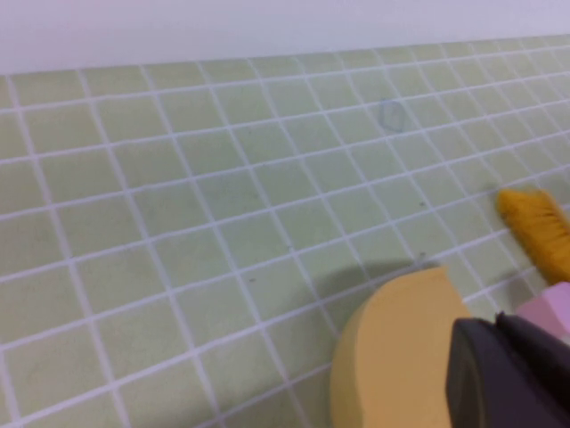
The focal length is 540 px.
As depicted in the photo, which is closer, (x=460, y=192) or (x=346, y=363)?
(x=346, y=363)

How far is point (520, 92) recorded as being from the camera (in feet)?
2.014

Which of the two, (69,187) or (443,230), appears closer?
(69,187)

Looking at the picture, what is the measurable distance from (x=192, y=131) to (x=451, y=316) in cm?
24.2

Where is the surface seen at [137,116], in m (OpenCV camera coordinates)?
(-0.108, -0.079, 0.406)

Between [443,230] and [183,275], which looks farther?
[443,230]

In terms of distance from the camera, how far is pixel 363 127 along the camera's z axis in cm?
49.2

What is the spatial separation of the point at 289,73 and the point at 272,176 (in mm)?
123

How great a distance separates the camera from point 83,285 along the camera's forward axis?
1.064 feet

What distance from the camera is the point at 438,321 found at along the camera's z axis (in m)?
0.401

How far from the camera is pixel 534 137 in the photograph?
57.6cm

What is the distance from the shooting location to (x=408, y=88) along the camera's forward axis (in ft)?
1.789

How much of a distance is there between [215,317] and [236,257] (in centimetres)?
4.8

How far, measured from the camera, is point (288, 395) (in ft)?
1.091

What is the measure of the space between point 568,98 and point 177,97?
0.476 metres

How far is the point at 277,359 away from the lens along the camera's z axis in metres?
0.343

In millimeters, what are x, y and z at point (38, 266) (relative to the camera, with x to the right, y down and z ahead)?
(-144, 27, 321)
